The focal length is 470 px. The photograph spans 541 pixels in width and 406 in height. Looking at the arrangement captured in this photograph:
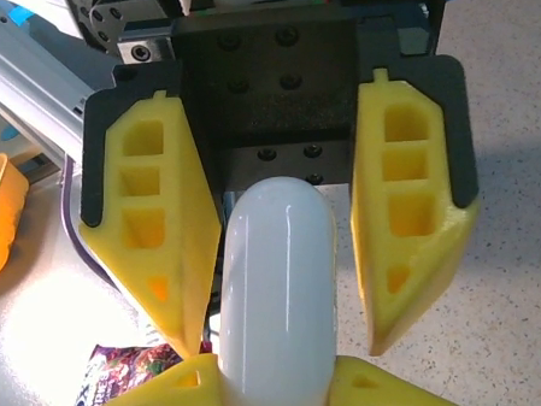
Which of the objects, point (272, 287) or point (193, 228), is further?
point (193, 228)

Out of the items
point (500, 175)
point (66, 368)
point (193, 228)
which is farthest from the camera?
point (66, 368)

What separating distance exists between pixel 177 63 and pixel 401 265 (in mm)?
81

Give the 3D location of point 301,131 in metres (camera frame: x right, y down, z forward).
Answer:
(0.011, -0.024, 0.159)

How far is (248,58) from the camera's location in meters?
0.137

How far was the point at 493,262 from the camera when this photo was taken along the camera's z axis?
0.396m

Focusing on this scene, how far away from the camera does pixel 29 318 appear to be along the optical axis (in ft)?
2.043

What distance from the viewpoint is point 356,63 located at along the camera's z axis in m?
0.127

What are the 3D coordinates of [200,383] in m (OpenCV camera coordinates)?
(-0.012, 0.030, 0.079)

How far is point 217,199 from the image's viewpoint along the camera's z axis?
0.159 metres

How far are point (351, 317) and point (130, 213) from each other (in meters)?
0.340

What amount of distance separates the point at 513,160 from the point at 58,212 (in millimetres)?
652

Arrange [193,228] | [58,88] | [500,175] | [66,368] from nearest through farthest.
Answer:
1. [193,228]
2. [58,88]
3. [500,175]
4. [66,368]

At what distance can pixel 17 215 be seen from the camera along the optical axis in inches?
30.92

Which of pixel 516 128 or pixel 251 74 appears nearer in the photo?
pixel 251 74

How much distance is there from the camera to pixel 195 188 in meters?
0.129

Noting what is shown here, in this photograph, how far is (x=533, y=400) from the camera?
0.322 m

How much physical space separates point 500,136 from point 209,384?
18.60 inches

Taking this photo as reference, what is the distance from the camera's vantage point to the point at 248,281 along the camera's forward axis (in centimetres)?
8.3

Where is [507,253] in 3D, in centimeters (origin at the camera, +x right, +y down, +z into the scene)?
(20.1, 4.3, 39.5)

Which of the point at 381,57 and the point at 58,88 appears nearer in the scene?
the point at 381,57

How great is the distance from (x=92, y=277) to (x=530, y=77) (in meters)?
0.576

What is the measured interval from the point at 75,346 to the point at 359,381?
1.815 feet
